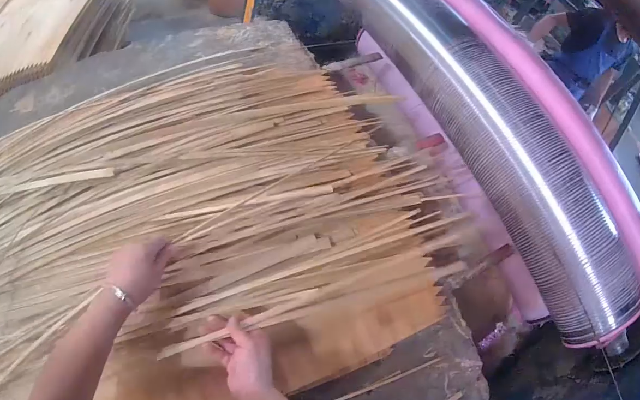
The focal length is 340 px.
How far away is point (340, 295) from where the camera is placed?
1.726ft

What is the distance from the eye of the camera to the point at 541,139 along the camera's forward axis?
558 millimetres

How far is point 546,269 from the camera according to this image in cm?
54.6

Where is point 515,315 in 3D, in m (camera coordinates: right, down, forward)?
(0.706, 0.415, 1.020)

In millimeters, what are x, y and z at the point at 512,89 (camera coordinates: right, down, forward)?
(396, -244, 599)

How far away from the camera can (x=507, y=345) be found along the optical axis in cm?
94.8

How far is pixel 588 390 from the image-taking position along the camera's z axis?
0.423 meters

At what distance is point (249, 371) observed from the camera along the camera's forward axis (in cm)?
37.6

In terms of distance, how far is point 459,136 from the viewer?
0.676m

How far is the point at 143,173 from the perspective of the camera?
0.536 m

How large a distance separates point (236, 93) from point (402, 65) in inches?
16.04

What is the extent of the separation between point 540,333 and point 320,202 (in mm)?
936

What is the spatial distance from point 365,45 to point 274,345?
1.084 meters

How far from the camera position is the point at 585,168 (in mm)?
512

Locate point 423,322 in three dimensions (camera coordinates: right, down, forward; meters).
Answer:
(0.190, 0.226, 0.573)

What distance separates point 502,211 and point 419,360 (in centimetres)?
34.7

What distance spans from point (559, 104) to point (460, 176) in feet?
1.352
